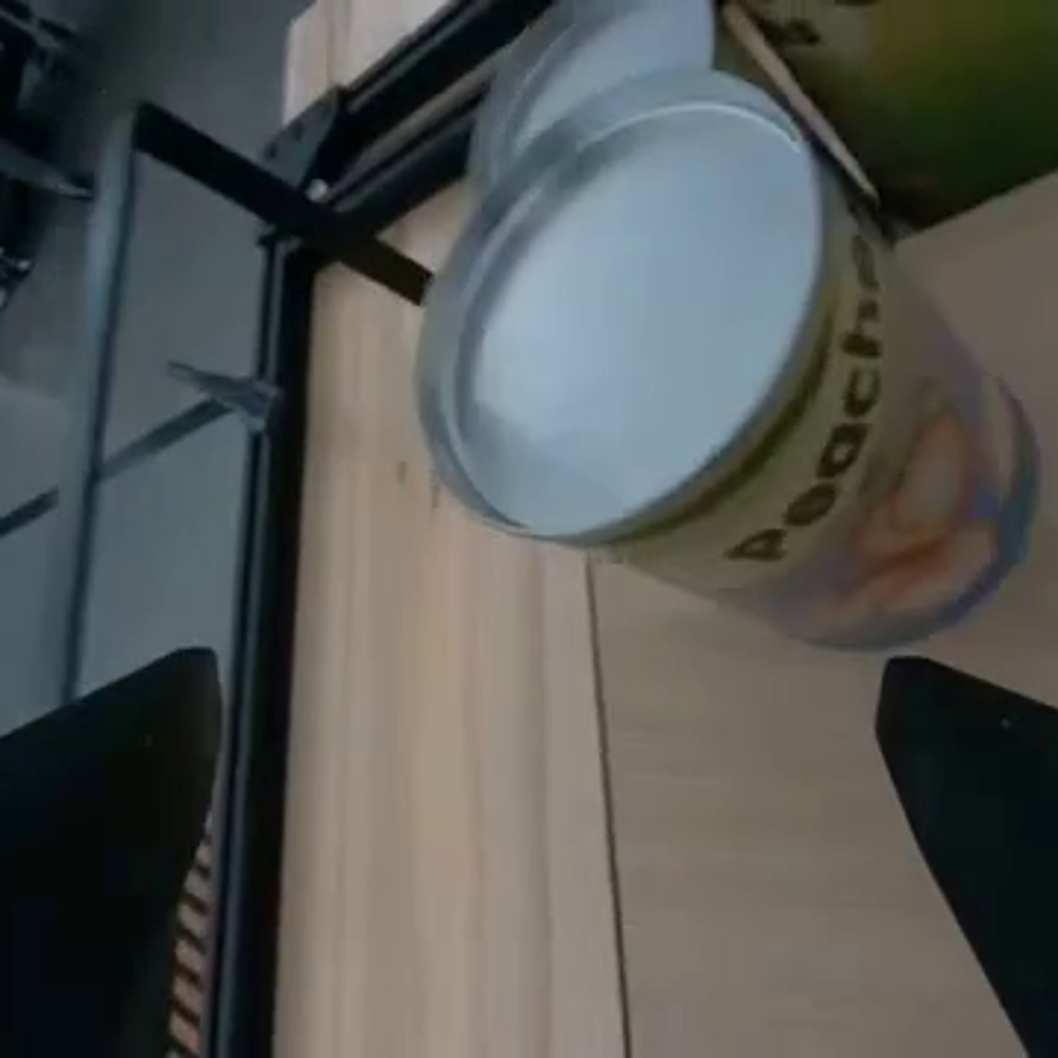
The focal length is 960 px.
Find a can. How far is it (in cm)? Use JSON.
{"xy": [712, 409], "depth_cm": 11.3}
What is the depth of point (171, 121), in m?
0.176
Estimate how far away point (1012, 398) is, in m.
0.177
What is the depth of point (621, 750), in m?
0.225
